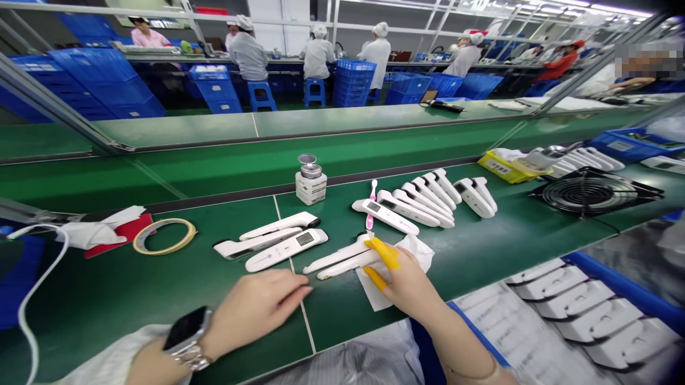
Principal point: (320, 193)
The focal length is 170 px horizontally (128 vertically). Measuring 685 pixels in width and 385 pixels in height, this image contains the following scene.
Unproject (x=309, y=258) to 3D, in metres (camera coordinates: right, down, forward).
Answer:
(-0.021, 0.158, 0.307)

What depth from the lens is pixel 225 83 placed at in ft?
6.661

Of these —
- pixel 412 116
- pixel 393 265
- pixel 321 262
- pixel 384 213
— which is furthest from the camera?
pixel 412 116

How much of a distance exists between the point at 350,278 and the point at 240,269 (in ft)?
0.631

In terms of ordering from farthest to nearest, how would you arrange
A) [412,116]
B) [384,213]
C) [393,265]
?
[412,116] > [384,213] > [393,265]

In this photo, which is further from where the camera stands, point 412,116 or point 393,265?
point 412,116

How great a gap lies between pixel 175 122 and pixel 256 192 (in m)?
0.650

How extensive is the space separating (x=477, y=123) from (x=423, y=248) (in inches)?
38.63

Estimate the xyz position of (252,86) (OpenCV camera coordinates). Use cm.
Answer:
(-87.0, -179.3, 211.1)

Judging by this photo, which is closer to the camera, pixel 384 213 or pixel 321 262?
pixel 321 262

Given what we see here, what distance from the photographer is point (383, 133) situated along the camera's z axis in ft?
2.111

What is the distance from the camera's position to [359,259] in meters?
0.278

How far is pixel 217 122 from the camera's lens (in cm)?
71.4

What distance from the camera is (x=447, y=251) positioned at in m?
0.331

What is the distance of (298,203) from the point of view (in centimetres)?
40.2

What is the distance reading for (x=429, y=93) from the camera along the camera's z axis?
9.361 ft

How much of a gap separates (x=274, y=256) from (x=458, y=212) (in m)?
0.445

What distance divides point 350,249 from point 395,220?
0.132 metres

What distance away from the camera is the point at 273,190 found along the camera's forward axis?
428 millimetres

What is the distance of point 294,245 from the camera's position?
29.3cm

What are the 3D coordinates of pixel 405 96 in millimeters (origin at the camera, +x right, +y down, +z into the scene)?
(1444, -2215, 2861)

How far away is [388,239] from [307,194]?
0.679 feet
